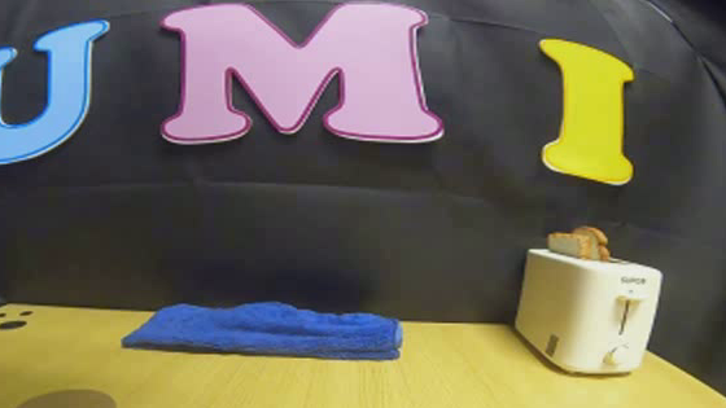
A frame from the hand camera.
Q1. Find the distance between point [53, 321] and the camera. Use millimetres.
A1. I'd estimate 518 mm.

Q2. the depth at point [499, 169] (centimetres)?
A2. Estimated at 62.4 cm.

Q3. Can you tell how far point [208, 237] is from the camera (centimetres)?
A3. 60.3 cm, roughly.

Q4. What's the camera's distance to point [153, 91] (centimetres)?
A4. Looks like 56.4 cm.

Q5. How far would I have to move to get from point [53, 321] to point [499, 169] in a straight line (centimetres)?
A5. Around 77.2 cm, point to point.

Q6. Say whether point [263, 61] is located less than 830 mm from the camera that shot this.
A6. yes

